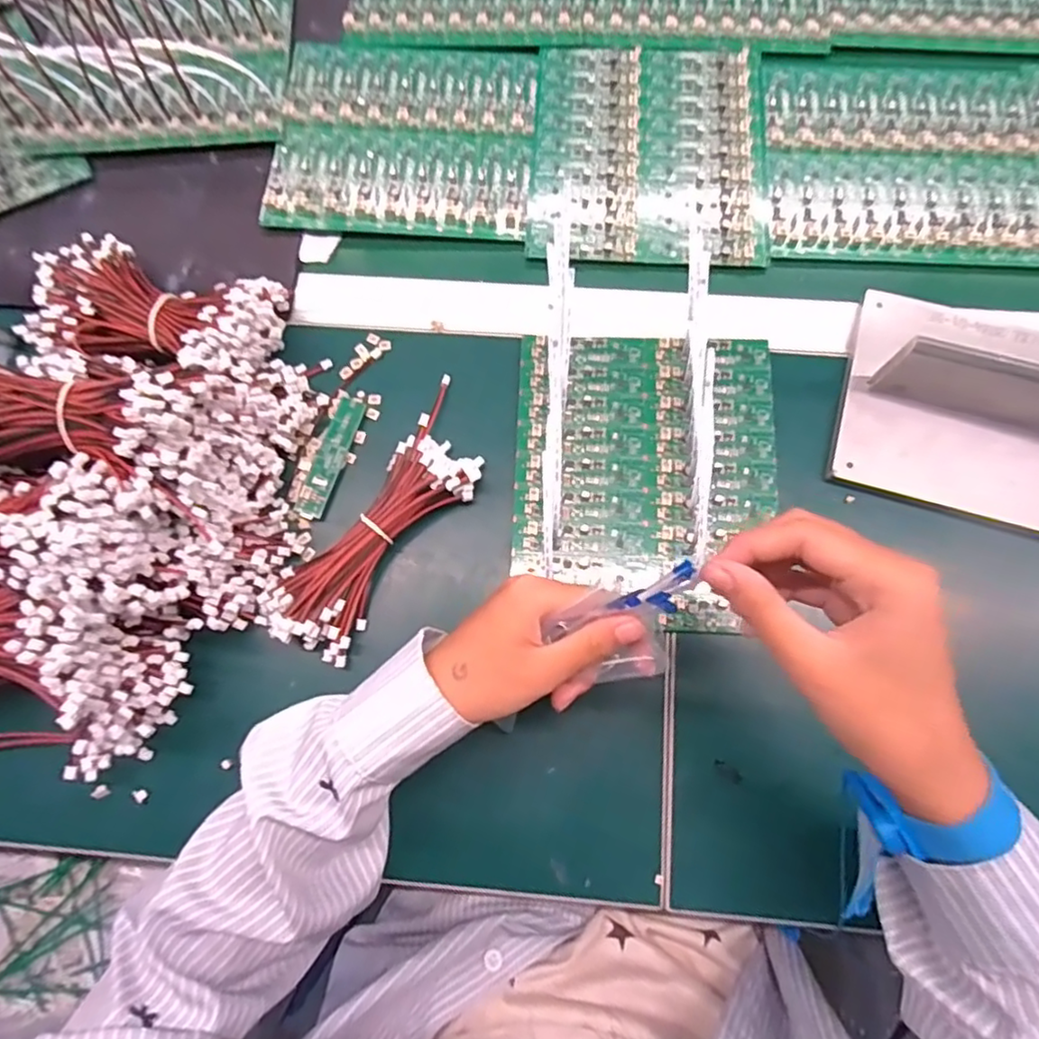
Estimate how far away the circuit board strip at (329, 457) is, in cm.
41.5
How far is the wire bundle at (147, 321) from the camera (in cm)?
41.8
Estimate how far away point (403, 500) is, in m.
0.372
